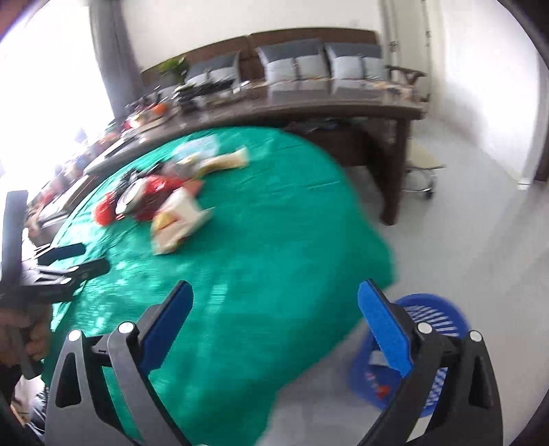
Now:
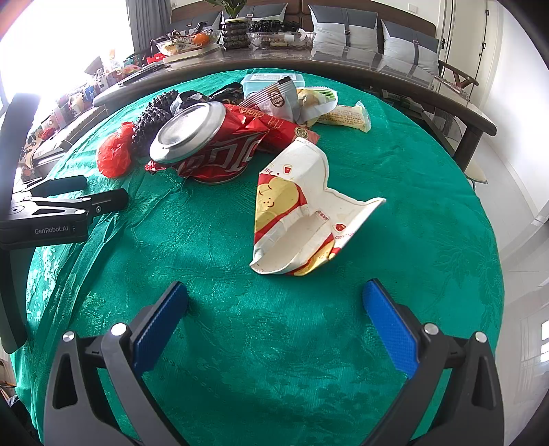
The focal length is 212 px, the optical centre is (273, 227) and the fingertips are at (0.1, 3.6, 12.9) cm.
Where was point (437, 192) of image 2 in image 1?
[282, 191]
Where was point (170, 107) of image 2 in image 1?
[130, 181]
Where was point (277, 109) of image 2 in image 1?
[178, 173]
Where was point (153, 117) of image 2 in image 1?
[122, 188]
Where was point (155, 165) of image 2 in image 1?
[123, 215]
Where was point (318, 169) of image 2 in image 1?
[185, 202]
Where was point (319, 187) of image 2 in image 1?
[187, 210]
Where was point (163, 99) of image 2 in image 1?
[128, 174]
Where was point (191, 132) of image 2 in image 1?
[133, 196]
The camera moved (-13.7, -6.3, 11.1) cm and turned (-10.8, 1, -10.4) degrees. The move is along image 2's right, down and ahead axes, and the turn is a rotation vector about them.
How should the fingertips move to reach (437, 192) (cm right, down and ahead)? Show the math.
Match in image 1: (282, 191)
Lens distortion: too large to triangulate
Depth by eye ≈ 15.5 cm
Right of the camera ≈ 15.6 cm
Down from the camera ≈ -3.4 cm
From the fingertips = (right, down, depth) - fingertips = (15.6, -3.4, 15.5) - (0.1, 3.6, 12.9) = (15.5, -7.0, 2.6) cm
Between the fingers? no
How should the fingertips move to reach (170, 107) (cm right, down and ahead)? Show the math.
Match in image 1: (130, 181)
Lens distortion: too large to triangulate
Depth by eye ≈ 19.1 cm
Right of the camera ≈ -11.7 cm
Down from the camera ≈ -13.6 cm
From the fingertips = (right, down, depth) - fingertips = (-11.7, -13.6, 19.1) - (0.1, 3.6, 12.9) = (-11.8, -17.2, 6.2) cm
Between the fingers? no
